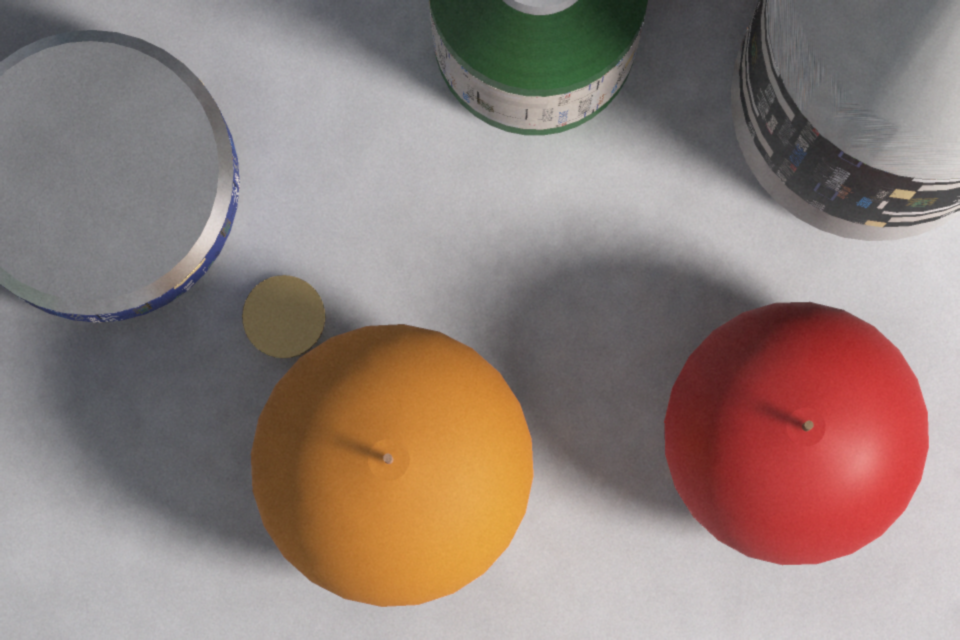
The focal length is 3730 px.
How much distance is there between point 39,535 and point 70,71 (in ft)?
0.463

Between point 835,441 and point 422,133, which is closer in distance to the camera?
point 835,441

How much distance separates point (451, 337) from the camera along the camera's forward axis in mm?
1131

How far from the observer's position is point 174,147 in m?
1.100

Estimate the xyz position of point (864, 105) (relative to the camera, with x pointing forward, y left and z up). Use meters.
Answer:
(0.903, -0.093, 0.052)

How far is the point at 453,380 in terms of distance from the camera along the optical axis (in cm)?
106.3

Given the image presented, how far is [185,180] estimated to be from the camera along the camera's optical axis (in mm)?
1100

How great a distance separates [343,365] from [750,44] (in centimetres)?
14.7

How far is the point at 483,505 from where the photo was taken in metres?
1.060

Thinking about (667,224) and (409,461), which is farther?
(667,224)

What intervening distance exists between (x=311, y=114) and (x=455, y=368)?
113 mm

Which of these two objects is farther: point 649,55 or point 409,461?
point 649,55

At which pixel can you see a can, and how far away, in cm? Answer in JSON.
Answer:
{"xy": [109, 176], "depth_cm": 110.0}

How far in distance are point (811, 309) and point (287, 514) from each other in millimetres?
163

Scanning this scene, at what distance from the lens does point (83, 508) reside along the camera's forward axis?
1127 mm

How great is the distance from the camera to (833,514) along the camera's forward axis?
1.062 metres

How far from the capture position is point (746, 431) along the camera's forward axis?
1.059m

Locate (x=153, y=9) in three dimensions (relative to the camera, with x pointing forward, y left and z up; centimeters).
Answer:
(113.9, 10.0, 9.5)
